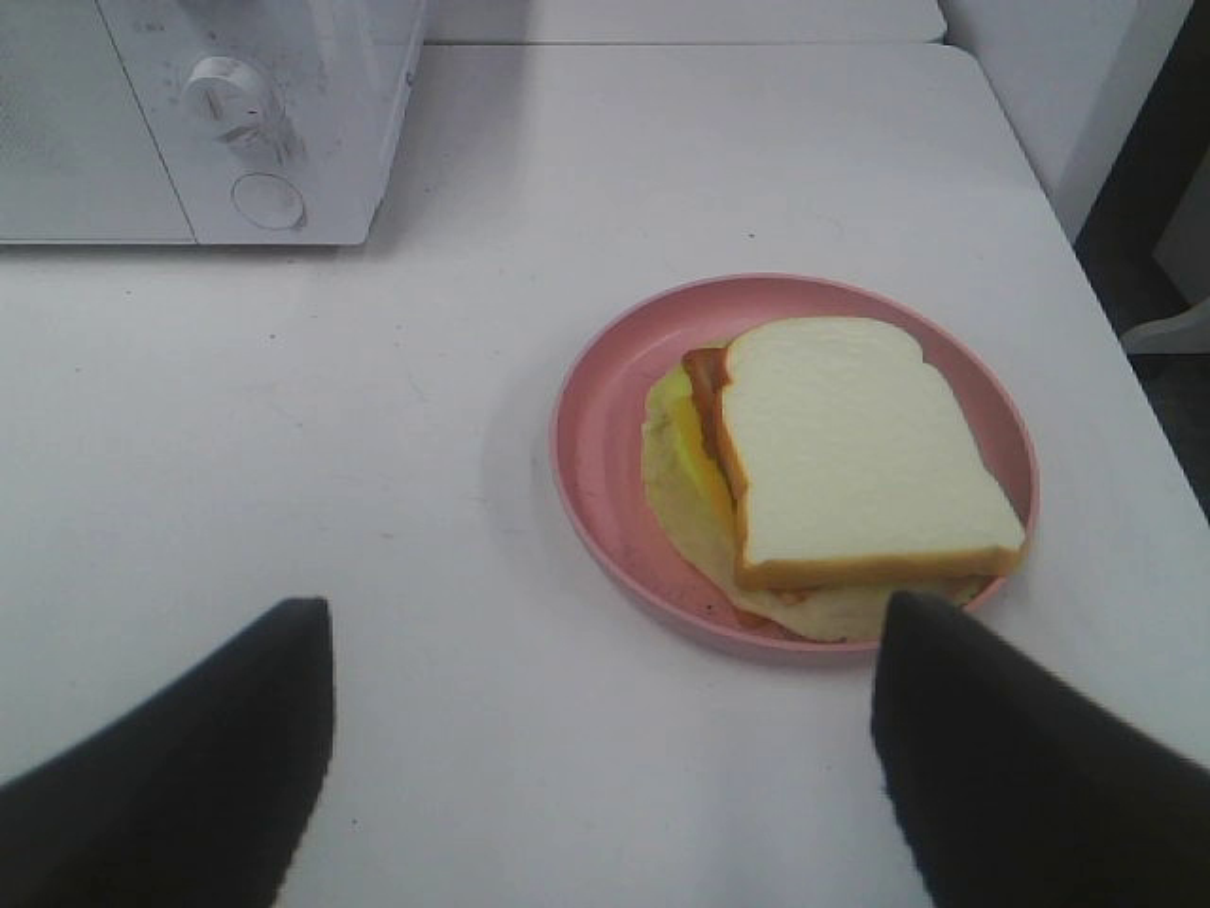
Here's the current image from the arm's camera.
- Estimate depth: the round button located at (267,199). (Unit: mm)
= 498
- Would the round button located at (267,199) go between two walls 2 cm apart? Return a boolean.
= false
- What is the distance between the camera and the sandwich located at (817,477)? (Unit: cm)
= 37.8
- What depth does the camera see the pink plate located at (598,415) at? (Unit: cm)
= 44.7
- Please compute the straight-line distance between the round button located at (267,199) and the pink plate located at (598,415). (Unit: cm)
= 21.3
